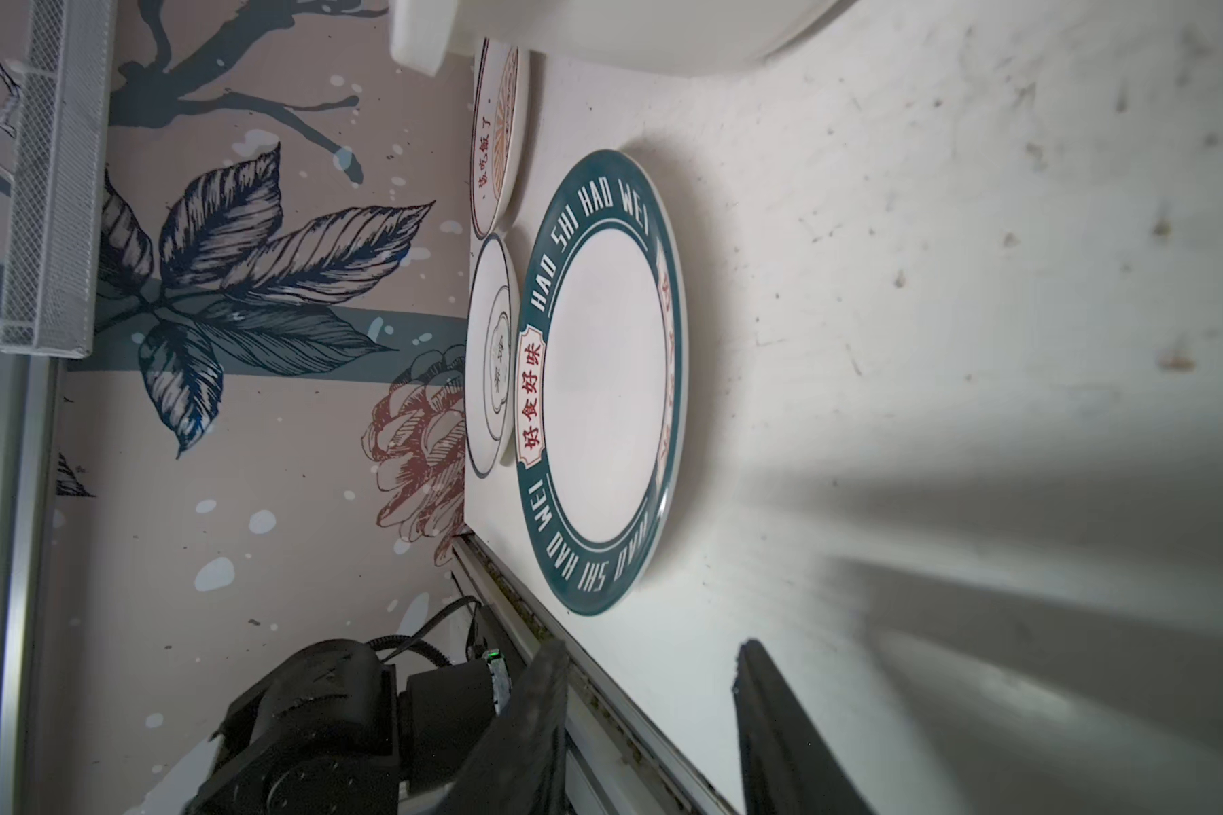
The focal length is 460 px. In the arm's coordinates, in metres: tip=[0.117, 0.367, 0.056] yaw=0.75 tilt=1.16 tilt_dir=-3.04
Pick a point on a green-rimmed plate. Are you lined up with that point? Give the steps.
Green-rimmed plate: at (609, 381)
Spot straight below the gripper: (793, 625)
Offset right in the image ≈ -0.100 m
Offset up in the image ≈ 0.071 m
Image right, in the arm's axes = (cos(yaw), sin(yaw)) = (cos(0.75), sin(0.75)) = (0.732, 0.682)
Image up, in the arm's axes = (-sin(yaw), cos(yaw)) = (-0.682, 0.732)
Move = offset right · image right + offset up · image up = -0.100 · (0.732, 0.682) + 0.071 · (-0.682, 0.732) = (-0.122, -0.016) m
Target = tip + move = (0.117, 0.367) + (-0.122, -0.016) = (-0.005, 0.351) m
Distance to move = √((-0.122)² + (-0.016)²) = 0.123 m
Lined up (within 0.02 m)? 0.123 ≥ 0.02, so no
